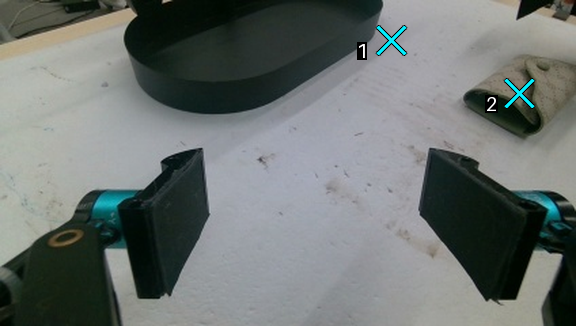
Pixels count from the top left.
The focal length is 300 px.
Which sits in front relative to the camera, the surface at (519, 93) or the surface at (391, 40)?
surface at (519, 93)
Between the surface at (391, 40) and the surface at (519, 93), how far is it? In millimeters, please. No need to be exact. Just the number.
156
